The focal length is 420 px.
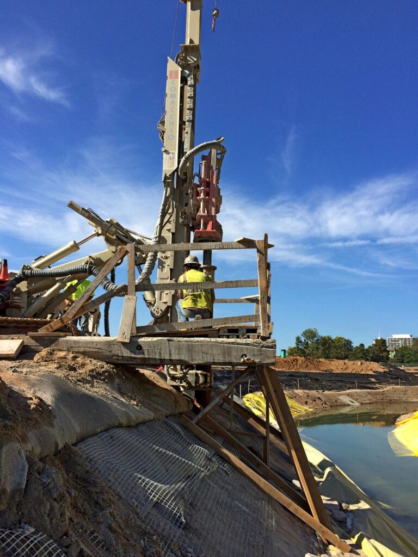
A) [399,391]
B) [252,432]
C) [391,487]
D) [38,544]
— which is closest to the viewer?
[38,544]

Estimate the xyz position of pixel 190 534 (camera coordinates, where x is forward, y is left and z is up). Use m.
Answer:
(3.65, 0.16, -2.23)

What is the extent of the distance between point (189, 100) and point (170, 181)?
6.72 feet

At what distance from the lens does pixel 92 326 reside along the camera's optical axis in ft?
38.6

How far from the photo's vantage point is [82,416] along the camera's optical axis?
412 cm

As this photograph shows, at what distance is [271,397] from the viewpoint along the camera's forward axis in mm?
5746

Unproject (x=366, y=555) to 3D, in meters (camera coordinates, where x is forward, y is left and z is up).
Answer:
(5.15, -1.93, -3.41)

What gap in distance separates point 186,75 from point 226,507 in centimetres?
923

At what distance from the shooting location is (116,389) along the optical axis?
5.41m

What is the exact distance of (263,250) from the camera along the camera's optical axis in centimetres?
549

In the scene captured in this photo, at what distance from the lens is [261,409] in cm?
1959

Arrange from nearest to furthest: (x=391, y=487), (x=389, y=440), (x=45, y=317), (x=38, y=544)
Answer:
(x=38, y=544) < (x=45, y=317) < (x=391, y=487) < (x=389, y=440)

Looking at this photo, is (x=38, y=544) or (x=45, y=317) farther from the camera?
(x=45, y=317)

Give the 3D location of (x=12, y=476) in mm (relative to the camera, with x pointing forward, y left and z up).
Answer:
(2566, 1200, -1210)

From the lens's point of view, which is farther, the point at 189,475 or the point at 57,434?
the point at 189,475

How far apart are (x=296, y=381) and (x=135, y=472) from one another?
100ft

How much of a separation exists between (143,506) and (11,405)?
139 centimetres

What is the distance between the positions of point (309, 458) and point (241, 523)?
653cm

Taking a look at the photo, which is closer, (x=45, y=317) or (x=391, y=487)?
(x=45, y=317)

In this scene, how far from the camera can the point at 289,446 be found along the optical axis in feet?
18.1

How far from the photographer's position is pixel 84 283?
11625mm

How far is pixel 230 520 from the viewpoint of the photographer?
4.33 meters

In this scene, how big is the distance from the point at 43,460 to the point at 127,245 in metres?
3.25
